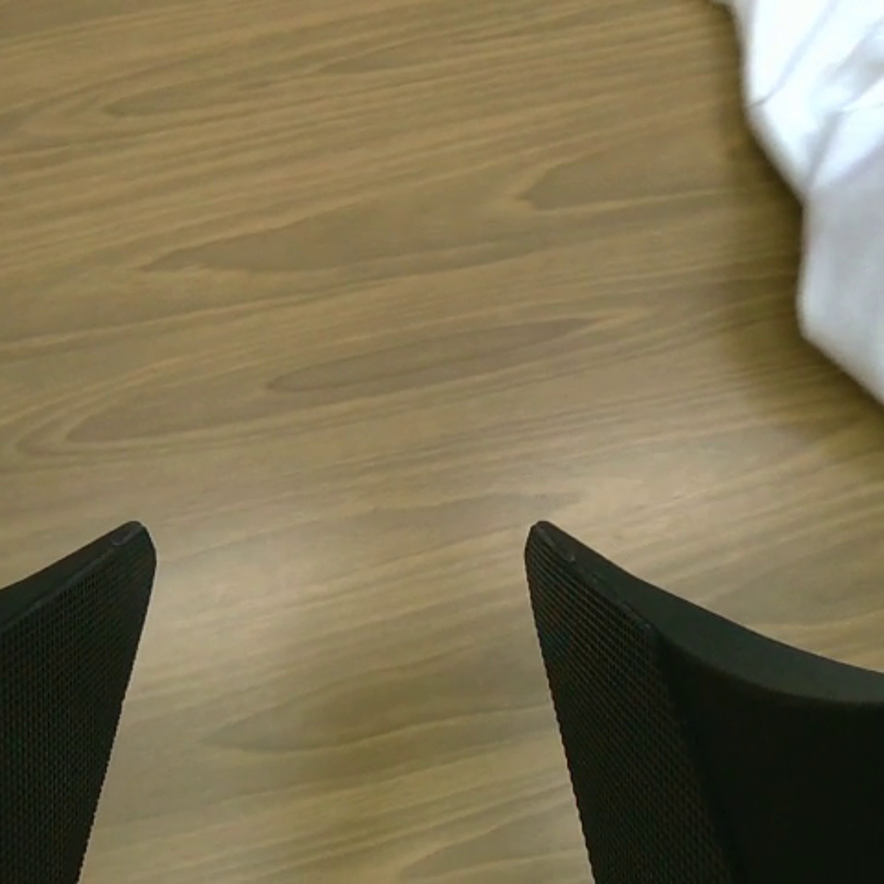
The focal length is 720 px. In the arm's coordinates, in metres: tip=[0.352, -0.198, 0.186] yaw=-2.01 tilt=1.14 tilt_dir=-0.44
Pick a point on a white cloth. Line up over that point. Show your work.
White cloth: at (846, 74)
Going straight down, the gripper lands at: (354, 597)
Error right in the image ≈ 0.230 m
Error up in the image ≈ 0.233 m
Image right, in the arm's axes = (cos(yaw), sin(yaw)) = (cos(-2.01), sin(-2.01)) = (-0.425, -0.905)
Image up, in the arm's axes = (-sin(yaw), cos(yaw)) = (0.905, -0.425)
Move = error right · image right + error up · image up = 0.230 · (-0.425, -0.905) + 0.233 · (0.905, -0.425) = (0.113, -0.307) m
Target = tip + move = (0.352, -0.198) + (0.113, -0.307) = (0.465, -0.505) m
Distance to move = √(0.113² + (-0.307)²) = 0.327 m
Lined up already (within 0.02 m)? 0.327 ≥ 0.02, so no
